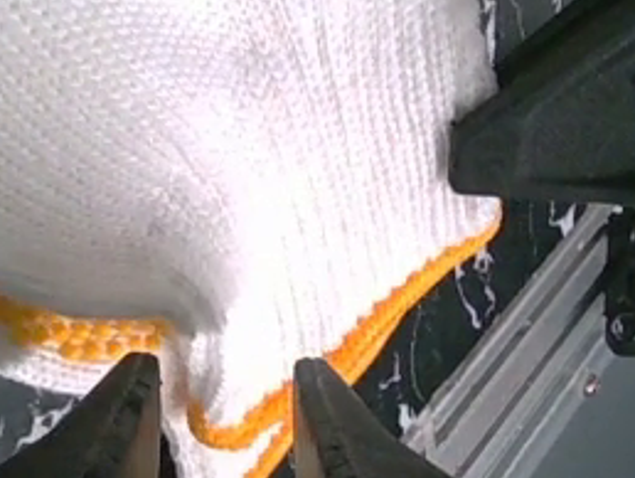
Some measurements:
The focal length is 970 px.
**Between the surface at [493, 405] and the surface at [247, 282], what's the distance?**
8.0 in.

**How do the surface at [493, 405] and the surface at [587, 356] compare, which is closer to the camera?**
The surface at [493, 405].

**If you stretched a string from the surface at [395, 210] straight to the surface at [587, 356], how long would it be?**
10.1 in.

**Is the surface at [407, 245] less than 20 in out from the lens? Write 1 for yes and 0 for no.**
1

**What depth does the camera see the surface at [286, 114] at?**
6.2 in.

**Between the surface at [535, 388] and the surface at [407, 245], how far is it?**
8.4 in.

